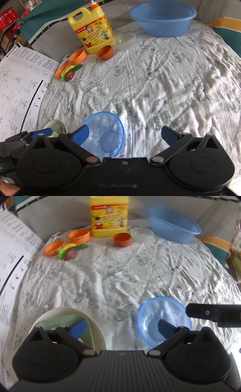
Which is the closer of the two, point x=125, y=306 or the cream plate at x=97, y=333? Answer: cream plate at x=97, y=333
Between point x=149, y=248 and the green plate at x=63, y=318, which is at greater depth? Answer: point x=149, y=248
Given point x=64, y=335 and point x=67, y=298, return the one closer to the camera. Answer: point x=64, y=335
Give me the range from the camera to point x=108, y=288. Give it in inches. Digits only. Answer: 10.7
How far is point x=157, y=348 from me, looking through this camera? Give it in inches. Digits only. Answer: 2.5
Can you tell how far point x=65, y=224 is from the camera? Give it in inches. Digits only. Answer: 18.5
